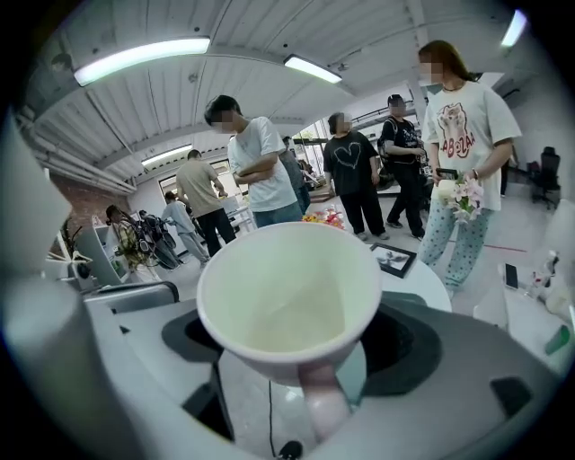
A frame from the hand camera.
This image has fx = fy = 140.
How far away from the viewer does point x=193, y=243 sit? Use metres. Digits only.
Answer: 2.263
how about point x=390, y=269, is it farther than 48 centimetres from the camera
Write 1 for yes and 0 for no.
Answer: 0
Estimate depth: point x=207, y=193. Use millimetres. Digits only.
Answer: 1524
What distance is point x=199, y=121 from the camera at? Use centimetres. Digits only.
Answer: 210.6
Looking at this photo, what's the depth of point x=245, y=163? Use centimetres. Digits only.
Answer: 82.8
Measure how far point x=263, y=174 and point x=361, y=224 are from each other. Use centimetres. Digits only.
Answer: 137.3
